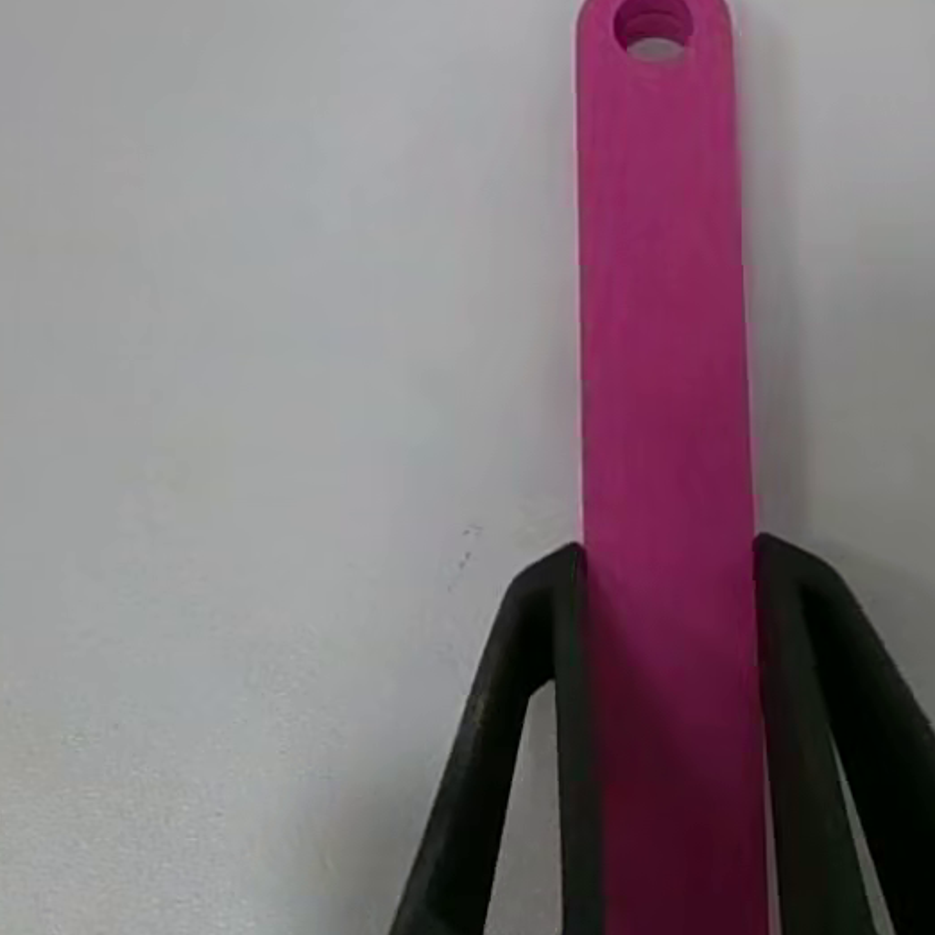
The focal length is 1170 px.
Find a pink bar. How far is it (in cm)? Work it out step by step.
Position in the image: (665, 428)
Edges: (584, 567), (752, 560)
Size in pixels = sqrt((752 - 584)^2 + (567 - 560)^2) = 168 px
Actual size ≈ 1.7 cm
Depth = focal length * actual size / size in pixels = 1170 * 1.7 / 168 = 11.8 cm
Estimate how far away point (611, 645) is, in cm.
11.9
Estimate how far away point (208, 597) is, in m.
0.13
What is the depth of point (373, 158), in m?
0.14
